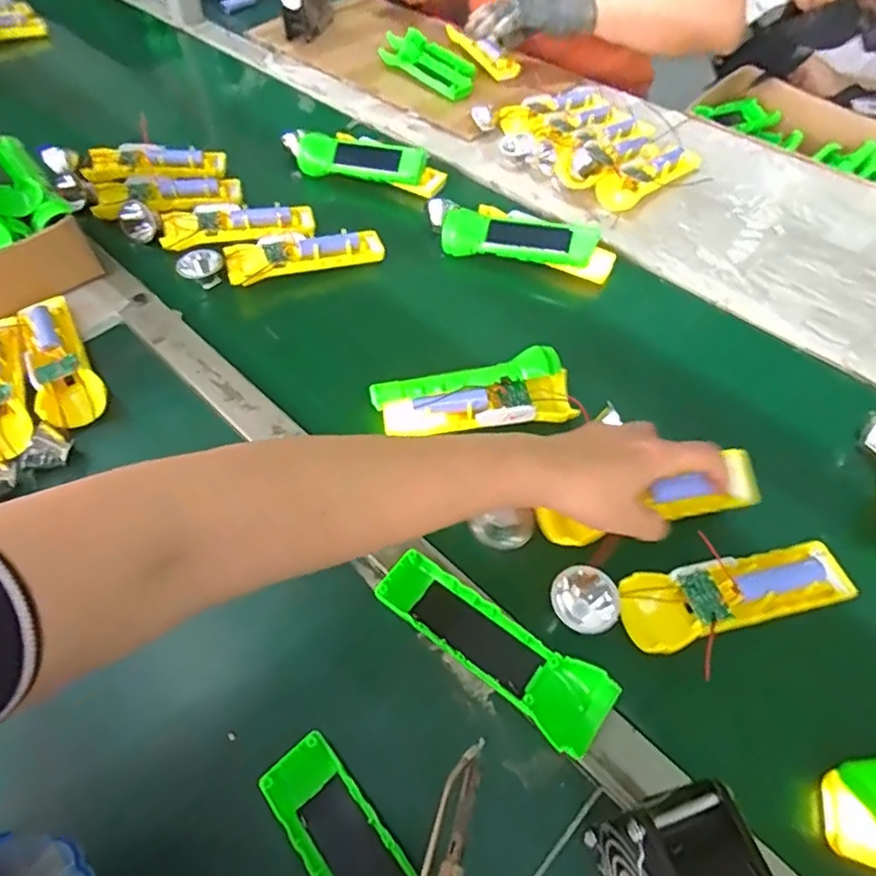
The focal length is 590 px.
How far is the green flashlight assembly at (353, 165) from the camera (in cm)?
73.0
